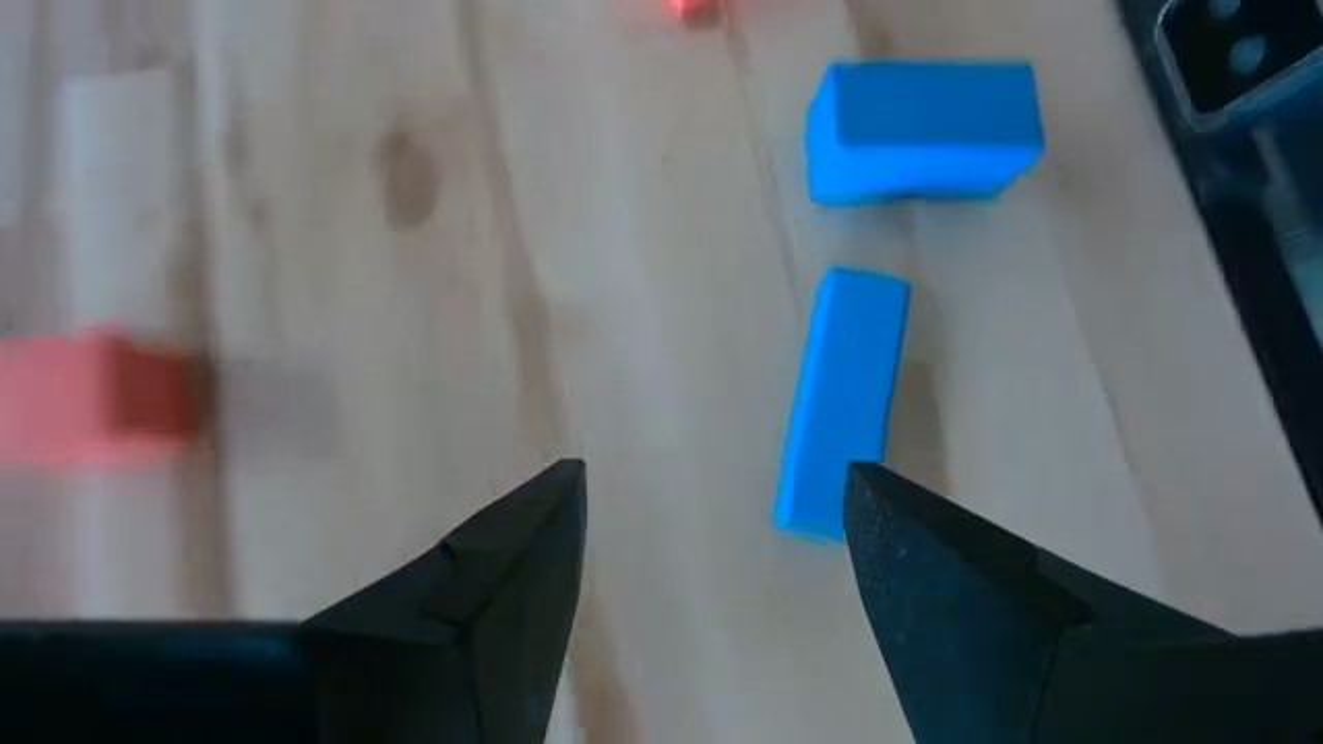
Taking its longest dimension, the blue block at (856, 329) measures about 3 in.
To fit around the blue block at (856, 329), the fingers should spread 1 in.
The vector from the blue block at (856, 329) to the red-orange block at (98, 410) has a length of 8 in.
